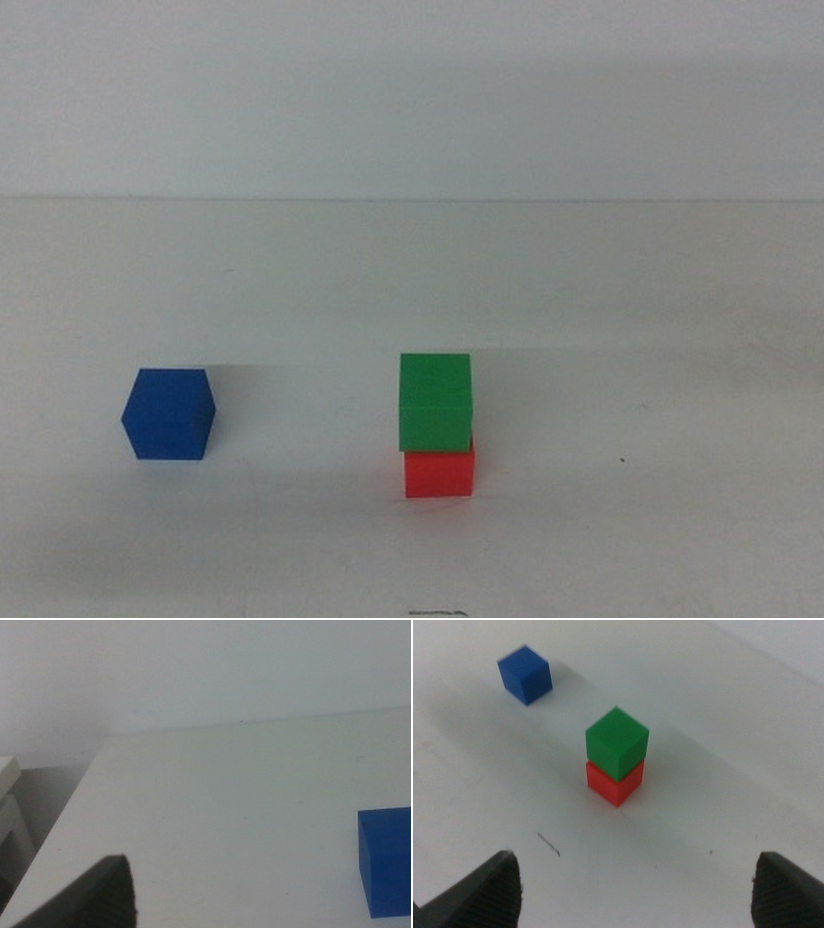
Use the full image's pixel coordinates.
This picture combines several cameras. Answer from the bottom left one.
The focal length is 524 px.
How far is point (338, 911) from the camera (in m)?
0.359
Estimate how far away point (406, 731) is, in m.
0.600
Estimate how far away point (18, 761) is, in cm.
67.4
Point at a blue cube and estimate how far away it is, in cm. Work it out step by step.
Pixel: (404, 860)
Edge pixels: (402, 808), (409, 914)
Size in the image = √((409 - 402)² + (914 - 808)²) = 106 px
True size ≈ 7.0 cm
Distance from the camera = focal length · true size / size in the image = 524 · 7.0 / 106 = 34.6 cm
